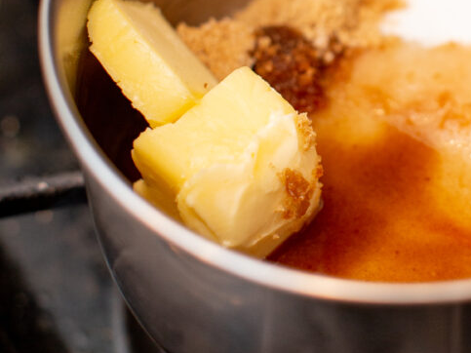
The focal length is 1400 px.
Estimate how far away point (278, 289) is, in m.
0.262
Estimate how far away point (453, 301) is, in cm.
25.9
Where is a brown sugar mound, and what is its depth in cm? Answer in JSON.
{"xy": [294, 18], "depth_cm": 39.3}
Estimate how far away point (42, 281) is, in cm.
37.9
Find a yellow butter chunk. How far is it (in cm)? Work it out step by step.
Pixel: (235, 164)
Edge pixels: (139, 136), (320, 192)
Size in the image = √((320 - 139)² + (192 - 136)²) = 189 px
Actual size ≈ 4.2 cm
Distance = focal length × actual size / size in the image = 1400 × 4.2 / 189 = 31.1 cm
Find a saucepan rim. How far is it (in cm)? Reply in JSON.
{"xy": [390, 289], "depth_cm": 25.9}
